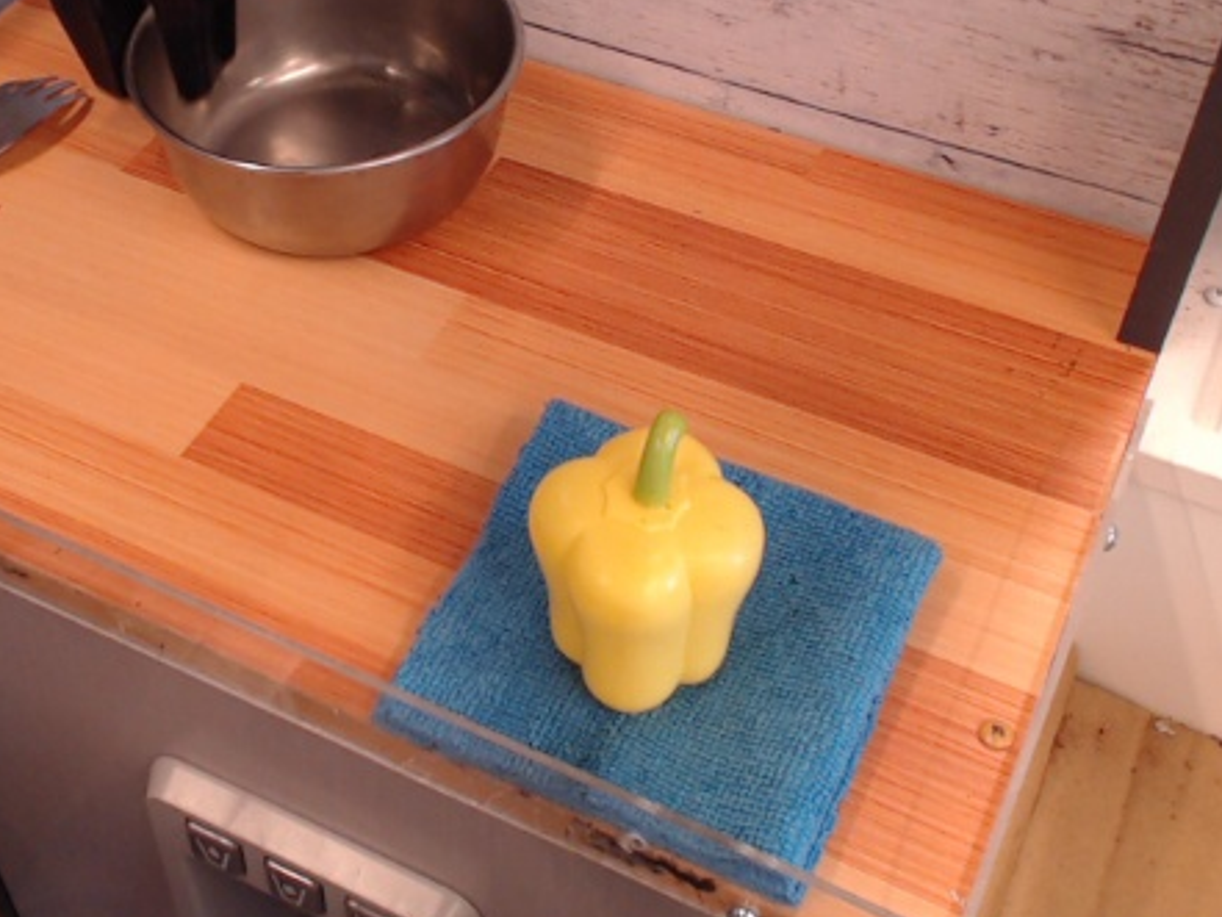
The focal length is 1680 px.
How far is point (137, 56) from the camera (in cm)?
52.9
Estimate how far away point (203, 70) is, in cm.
50.2
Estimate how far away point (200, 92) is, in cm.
50.8
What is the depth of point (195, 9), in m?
0.485
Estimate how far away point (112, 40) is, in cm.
51.3
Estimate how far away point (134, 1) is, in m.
0.524
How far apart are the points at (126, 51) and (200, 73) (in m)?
0.035
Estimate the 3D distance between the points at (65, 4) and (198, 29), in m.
0.042
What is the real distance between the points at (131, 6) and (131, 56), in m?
0.015
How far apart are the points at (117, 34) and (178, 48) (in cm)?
3.0
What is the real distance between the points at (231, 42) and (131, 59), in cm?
3.3
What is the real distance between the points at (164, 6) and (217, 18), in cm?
2.9
